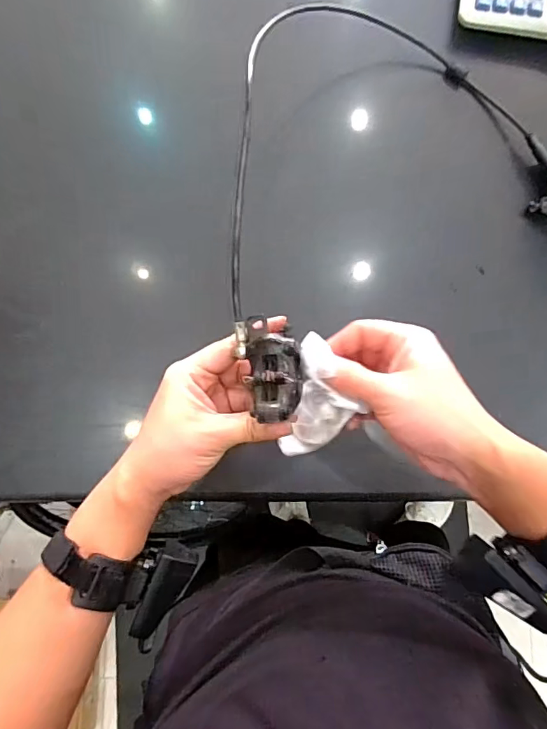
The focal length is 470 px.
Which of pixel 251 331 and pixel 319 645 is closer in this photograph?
pixel 319 645

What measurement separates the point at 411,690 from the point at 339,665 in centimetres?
4.3

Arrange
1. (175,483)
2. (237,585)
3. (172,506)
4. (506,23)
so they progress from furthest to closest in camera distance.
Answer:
(172,506), (506,23), (237,585), (175,483)

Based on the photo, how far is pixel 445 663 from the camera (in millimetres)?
266

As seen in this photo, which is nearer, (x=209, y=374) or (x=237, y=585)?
(x=209, y=374)

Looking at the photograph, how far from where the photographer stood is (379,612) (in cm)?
31.0

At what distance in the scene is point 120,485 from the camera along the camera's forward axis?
326 millimetres

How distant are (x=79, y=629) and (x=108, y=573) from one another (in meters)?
0.044

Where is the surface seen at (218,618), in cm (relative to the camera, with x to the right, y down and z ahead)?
(-4.8, 22.1, 38.9)

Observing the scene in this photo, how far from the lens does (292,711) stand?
23.3 centimetres

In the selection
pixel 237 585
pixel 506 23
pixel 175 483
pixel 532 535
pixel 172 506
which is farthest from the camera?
pixel 172 506

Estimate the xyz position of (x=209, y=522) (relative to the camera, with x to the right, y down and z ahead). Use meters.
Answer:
(-0.181, 0.460, 1.318)

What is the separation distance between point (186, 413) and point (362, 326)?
0.455ft

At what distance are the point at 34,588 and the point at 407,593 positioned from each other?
267 mm

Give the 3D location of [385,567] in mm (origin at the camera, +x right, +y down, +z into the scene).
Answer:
(104, 191, 421)

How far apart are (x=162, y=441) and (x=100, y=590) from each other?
108 millimetres

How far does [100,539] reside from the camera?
1.043 ft

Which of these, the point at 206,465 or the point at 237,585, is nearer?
the point at 206,465

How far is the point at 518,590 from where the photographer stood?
11.39 inches

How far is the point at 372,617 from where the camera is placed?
30.3cm

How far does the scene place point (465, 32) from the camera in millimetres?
604

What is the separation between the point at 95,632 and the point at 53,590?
0.046 m

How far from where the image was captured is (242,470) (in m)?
0.508
